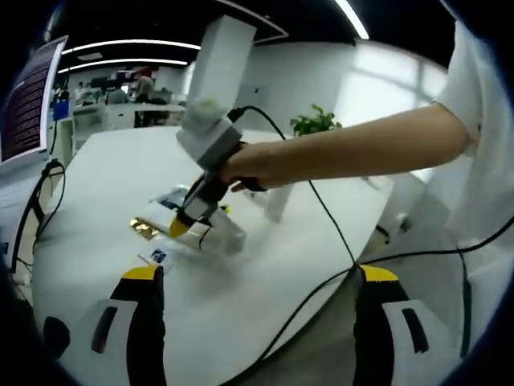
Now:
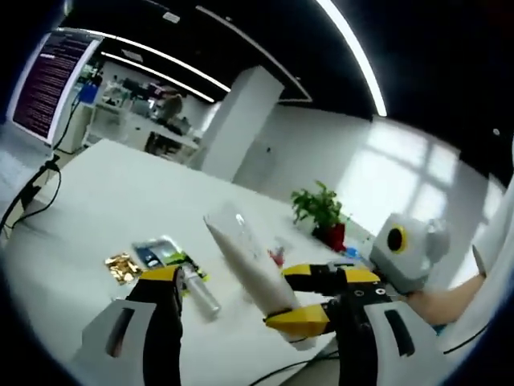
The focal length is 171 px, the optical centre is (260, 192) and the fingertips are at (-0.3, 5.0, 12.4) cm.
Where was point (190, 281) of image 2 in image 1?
[213, 215]
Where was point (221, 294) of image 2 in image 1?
[246, 222]
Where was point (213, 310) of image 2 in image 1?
[238, 238]
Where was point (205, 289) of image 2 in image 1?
[228, 221]
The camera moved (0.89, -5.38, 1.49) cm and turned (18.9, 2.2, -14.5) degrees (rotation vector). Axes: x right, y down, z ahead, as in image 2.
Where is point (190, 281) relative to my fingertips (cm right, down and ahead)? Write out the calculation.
In image 1: (213, 215)
Lens distortion: too large to triangulate
Estimated depth ~ 27.2 cm
Right of the camera ~ -13.2 cm
Down from the camera ~ 16.9 cm
Offset = (right, down, depth) - fingertips = (-13.2, 16.9, 27.2) - (-0.3, 5.0, 12.4) = (-12.9, 11.9, 14.8) cm
Between the fingers? no
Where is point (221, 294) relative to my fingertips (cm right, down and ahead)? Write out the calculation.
In image 1: (246, 222)
Lens distortion: too large to triangulate
Estimated depth ~ 31.4 cm
Right of the camera ~ -8.5 cm
Down from the camera ~ 22.1 cm
Offset = (right, down, depth) - fingertips = (-8.5, 22.1, 31.4) - (-0.3, 5.0, 12.4) = (-8.2, 17.1, 19.0) cm
Between the fingers? no
